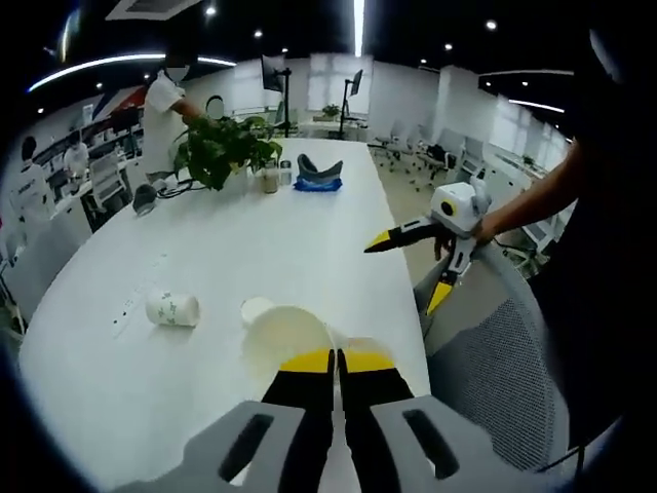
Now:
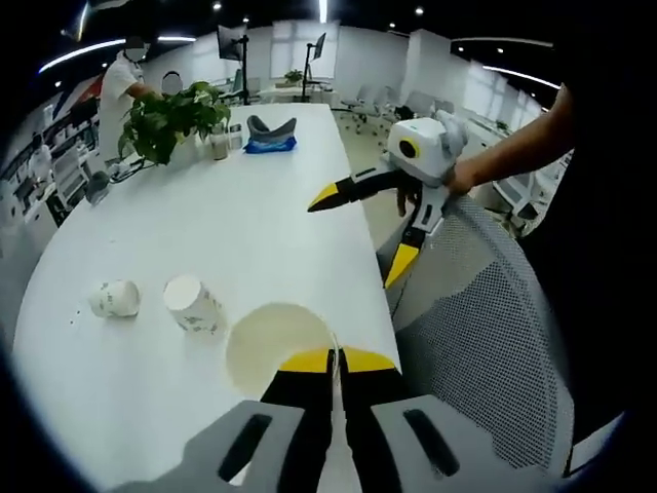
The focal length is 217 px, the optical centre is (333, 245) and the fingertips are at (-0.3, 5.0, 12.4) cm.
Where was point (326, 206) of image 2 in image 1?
[379, 249]
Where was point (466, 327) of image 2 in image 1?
[485, 352]
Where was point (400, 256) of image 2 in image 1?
[438, 292]
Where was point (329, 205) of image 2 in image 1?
[380, 249]
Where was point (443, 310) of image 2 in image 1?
[468, 338]
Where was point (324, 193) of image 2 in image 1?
[378, 239]
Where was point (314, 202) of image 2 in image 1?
[370, 245]
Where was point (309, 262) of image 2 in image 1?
[356, 293]
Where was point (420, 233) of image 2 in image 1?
[453, 275]
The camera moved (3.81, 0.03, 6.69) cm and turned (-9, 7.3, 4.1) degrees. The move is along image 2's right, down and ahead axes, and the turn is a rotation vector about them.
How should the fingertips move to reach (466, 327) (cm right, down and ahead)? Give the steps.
In image 1: (485, 352)
Lens distortion: too large to triangulate
Depth by eye ≈ 22.5 cm
Right of the camera ≈ 17.0 cm
Down from the camera ≈ 10.4 cm
From the fingertips = (right, down, depth) - fingertips = (17.0, 10.4, 22.5) - (-0.3, 5.0, 12.4) = (17.3, 5.4, 10.1) cm
Is that point where the fingertips would close? no
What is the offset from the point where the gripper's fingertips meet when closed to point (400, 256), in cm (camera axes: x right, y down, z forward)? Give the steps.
In image 1: (438, 292)
Lens distortion: small
With the camera's turn undone = (438, 292) rotated by (9, -7.3, -4.1) degrees = (406, 250)
Shift in x = 406 - 400 = 6 px, too small to triangulate
Depth by eye ≈ 21.0 cm
Right of the camera ≈ 6.8 cm
Down from the camera ≈ 1.0 cm
From the fingertips = (right, down, depth) - fingertips = (6.8, 1.0, 21.0) - (-0.3, 5.0, 12.4) = (7.1, -4.0, 8.6) cm
Is that point where the fingertips would close? no
